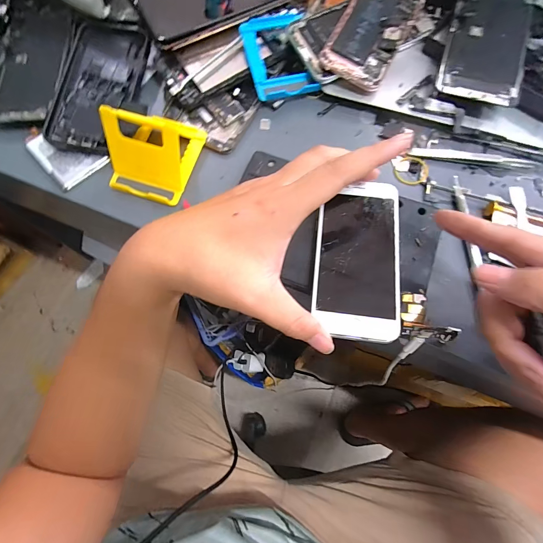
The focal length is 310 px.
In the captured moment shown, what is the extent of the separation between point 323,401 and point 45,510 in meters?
0.777

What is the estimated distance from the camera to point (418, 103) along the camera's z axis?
0.306m

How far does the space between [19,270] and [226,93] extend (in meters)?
1.068

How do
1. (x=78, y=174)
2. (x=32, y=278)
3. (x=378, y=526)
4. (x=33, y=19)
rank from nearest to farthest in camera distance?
(x=78, y=174)
(x=33, y=19)
(x=378, y=526)
(x=32, y=278)

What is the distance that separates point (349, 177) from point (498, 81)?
221 mm

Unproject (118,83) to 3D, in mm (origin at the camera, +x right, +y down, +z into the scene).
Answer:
(-153, -188, 310)

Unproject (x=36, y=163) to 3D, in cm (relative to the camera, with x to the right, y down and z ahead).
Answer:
(-22.9, -10.6, 30.2)

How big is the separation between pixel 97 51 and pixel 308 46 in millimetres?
217

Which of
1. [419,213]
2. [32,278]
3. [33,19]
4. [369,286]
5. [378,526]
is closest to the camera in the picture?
[369,286]

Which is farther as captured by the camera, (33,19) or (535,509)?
(535,509)

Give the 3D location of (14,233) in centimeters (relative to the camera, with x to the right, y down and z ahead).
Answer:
(-73.6, -10.8, 88.5)

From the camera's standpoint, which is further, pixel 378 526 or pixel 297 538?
pixel 378 526

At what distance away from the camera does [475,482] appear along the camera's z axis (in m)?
0.393

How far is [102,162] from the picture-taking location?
30.0 centimetres

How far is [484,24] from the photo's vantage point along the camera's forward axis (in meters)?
0.310

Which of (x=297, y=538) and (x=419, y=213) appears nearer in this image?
(x=419, y=213)

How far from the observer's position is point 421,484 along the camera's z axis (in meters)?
0.411

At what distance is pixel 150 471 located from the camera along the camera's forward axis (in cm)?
38.3

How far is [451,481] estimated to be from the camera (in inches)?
15.76

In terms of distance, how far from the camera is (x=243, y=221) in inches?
7.85

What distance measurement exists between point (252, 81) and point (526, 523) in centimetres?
62.9

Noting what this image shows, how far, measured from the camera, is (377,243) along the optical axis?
250 millimetres

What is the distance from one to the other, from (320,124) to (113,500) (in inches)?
16.01
